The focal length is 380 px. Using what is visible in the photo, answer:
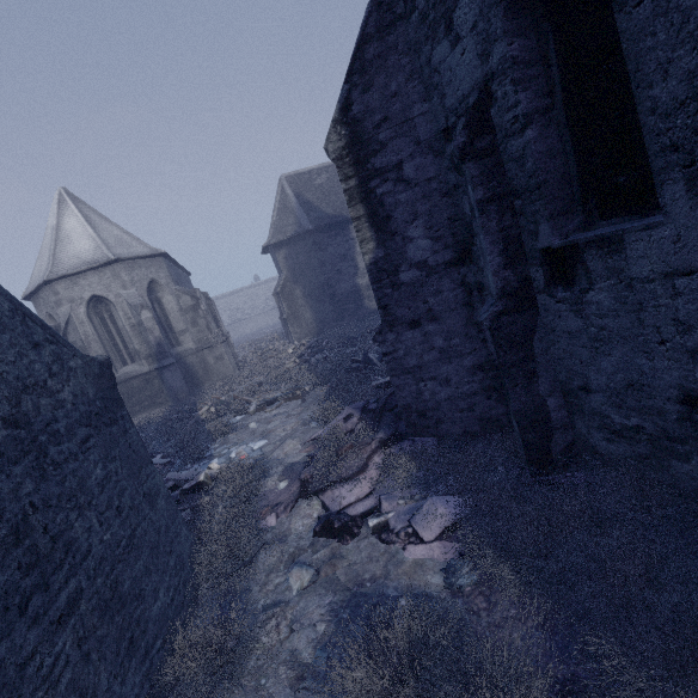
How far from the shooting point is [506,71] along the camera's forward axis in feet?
11.2

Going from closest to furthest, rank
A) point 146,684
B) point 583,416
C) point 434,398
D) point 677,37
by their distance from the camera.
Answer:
point 677,37 < point 146,684 < point 583,416 < point 434,398

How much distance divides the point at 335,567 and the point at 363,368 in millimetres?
8065

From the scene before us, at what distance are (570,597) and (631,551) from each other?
0.65 meters

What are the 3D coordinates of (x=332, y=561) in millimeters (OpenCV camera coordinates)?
(-182, 2501, 4554)

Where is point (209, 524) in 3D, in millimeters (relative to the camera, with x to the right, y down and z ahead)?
(-2189, 2766, 6166)

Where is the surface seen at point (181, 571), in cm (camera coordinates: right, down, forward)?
(-206, 275, 483)

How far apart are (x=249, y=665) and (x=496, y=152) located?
5.47 m

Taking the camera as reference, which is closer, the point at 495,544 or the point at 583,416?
the point at 495,544

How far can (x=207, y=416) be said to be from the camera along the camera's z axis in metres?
13.7

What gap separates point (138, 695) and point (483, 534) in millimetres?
3316

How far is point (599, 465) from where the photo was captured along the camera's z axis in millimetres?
3859

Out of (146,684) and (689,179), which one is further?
(146,684)

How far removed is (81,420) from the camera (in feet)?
13.6

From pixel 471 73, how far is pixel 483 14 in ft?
1.53

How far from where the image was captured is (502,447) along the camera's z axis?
5206mm

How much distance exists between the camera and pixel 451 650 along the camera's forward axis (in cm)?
277

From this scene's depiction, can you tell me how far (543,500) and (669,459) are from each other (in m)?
1.19

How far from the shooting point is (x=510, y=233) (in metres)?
4.00

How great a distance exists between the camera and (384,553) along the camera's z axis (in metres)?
4.47

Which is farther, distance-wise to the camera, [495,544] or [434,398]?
[434,398]

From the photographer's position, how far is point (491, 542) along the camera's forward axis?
380 cm

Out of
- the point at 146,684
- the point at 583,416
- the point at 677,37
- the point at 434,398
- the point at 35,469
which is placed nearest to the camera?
the point at 677,37
